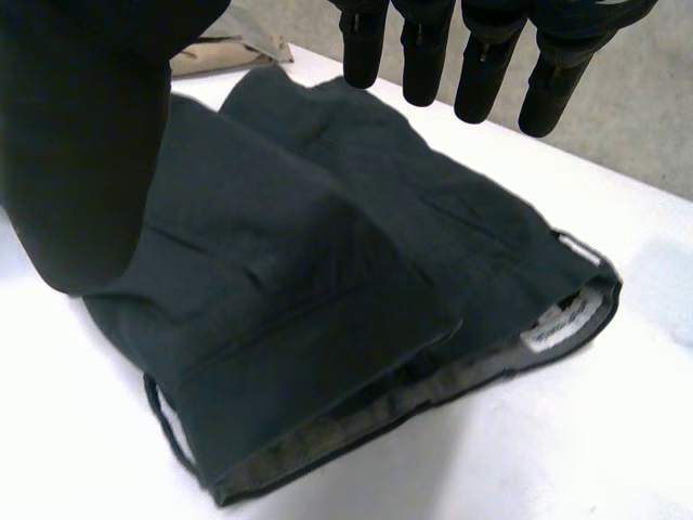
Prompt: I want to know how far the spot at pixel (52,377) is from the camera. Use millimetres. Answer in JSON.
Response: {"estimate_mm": 213}

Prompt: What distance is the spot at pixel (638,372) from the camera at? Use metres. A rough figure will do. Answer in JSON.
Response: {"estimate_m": 0.29}

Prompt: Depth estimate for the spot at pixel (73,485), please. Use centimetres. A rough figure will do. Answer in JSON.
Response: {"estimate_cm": 18}

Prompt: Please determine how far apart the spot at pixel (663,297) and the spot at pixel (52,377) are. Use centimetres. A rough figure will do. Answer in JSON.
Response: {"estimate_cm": 46}

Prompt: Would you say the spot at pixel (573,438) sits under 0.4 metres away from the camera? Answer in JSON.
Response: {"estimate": true}

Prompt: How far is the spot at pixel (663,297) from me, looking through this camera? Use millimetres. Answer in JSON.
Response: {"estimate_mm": 376}

